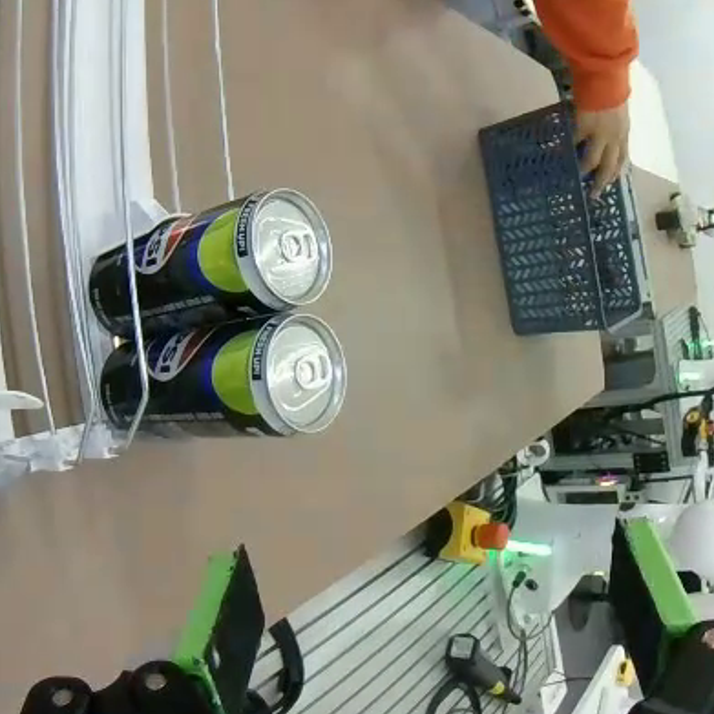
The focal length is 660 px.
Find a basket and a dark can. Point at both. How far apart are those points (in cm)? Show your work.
Basket: pixel (570, 249), depth ~ 78.5 cm
Dark can: pixel (249, 258), depth ~ 27.8 cm
Offset across the image ~ 27.8 cm
Depth offset = 78.5 - 27.8 = 50.7 cm
Distance = sqrt(offset across the image**2 + depth offset**2) = sqrt(27.8**2 + 50.7**2) = 57.8 cm
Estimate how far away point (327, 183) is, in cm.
56.2
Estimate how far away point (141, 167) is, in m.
0.396
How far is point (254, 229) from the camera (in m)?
0.282
